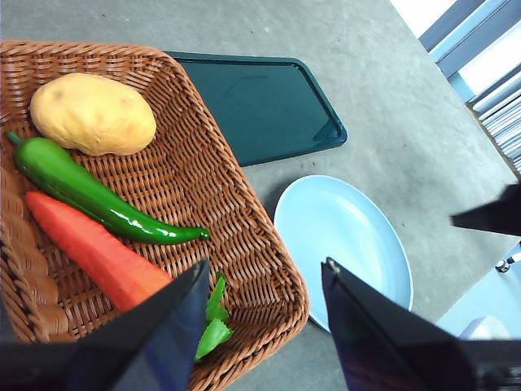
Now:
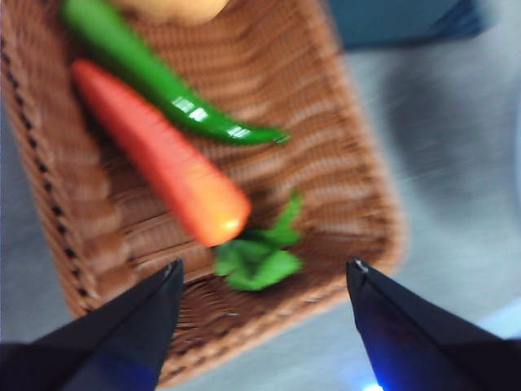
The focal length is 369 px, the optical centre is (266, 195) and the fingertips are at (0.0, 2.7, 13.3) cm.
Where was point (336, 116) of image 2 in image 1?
[247, 210]
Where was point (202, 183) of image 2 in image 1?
[144, 276]
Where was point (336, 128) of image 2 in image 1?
[248, 219]
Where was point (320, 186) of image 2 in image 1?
[240, 267]
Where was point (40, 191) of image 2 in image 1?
[11, 294]
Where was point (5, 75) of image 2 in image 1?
out of view
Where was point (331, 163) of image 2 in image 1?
[247, 247]
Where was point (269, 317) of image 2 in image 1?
[214, 377]
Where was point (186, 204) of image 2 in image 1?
[131, 295]
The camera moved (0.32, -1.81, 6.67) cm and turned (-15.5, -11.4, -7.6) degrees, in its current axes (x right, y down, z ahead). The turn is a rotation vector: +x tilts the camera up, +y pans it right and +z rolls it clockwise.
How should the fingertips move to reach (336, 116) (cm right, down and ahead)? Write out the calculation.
Match in image 1: (247, 210)
Lens distortion: small
With the camera's turn undone = (247, 210) rotated by (15.5, 11.4, 7.6) degrees = (327, 111)
Shift in x = 327 - 336 = -9 px, too small to triangulate
Depth by eye ≈ 25.1 cm
Right of the camera = (x - centre x) · depth / focal length = (336 - 266) · 25.1 / 369 = 4.8 cm
Down from the camera = (y - centre y) · depth / focal length = (116 - 195) · 25.1 / 369 = -5.4 cm
From the fingertips = (right, down, depth) - fingertips = (4.8, -5.4, 25.1) - (0.0, 2.7, 13.3) = (4.8, -8.1, 11.8) cm
Between the fingers? no
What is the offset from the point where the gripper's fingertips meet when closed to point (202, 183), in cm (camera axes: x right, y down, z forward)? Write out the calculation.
Match in image 1: (144, 276)
Lens distortion: small
With the camera's turn undone = (144, 276) rotated by (15.5, 11.4, 7.6) degrees = (220, 162)
Shift in y = 162 - 183 = -21 px
Pixels from centre = 162 - 195 = -33 px
Depth = (focal length · move down - pixels from centre · move ahead) / shift = (369 · (-1.81) - (-33) · 6.67) / (-21) = (-667.89 - (-220.11)) / (-21) = -447.78 / (-21) = 21.3 cm
Right of the camera = (x - centre x) · depth / focal length = (202 - 266) · 21.3 / 369 = -3.7 cm
Down from the camera = (y - centre y) · depth / focal length = (183 - 195) · 21.3 / 369 = -0.7 cm
From the fingertips = (right, down, depth) - fingertips = (-3.7, -0.7, 21.3) - (0.0, 2.7, 13.3) = (-3.7, -3.4, 8.0) cm
Between the fingers? no
